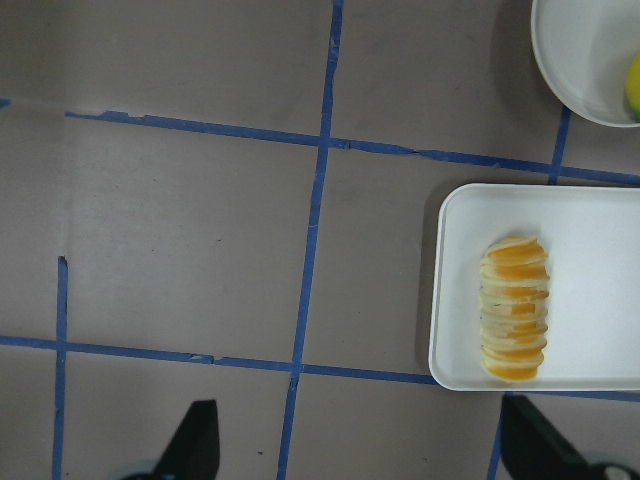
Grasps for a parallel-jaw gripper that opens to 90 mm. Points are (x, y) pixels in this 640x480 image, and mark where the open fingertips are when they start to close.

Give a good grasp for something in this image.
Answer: [[469, 309], [549, 303]]

